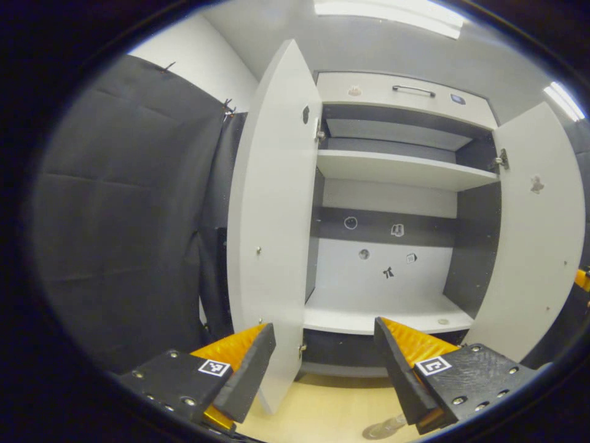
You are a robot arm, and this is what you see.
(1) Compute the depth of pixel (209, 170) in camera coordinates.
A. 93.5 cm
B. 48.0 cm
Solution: A
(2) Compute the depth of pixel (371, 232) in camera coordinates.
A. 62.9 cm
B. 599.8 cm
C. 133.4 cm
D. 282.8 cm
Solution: A
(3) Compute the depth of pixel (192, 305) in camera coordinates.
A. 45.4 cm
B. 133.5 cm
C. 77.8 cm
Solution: C
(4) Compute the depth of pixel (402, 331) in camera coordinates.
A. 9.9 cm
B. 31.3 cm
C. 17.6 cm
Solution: A
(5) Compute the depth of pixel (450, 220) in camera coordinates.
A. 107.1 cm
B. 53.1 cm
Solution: B
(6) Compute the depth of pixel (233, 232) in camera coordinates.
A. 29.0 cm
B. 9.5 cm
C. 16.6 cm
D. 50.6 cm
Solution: C
